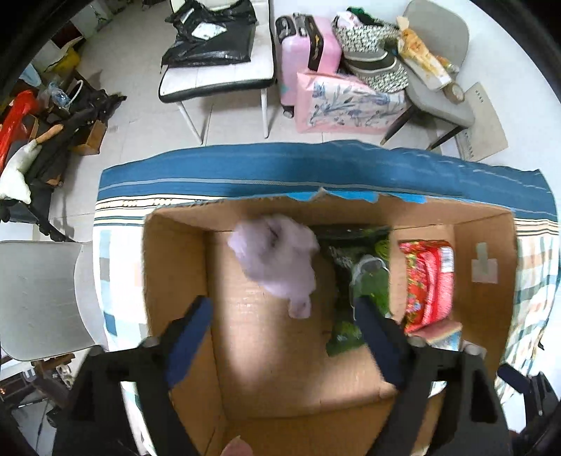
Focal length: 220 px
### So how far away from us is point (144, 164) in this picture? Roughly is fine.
That's 23cm.

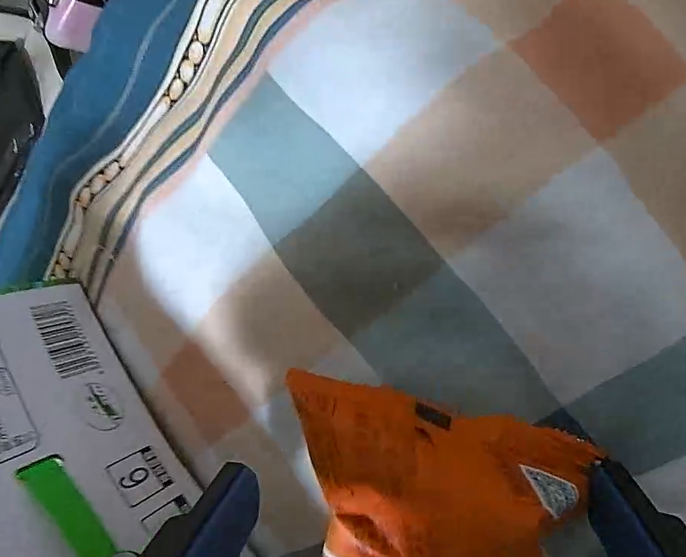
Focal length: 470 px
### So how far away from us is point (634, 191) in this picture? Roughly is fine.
That's 8cm.

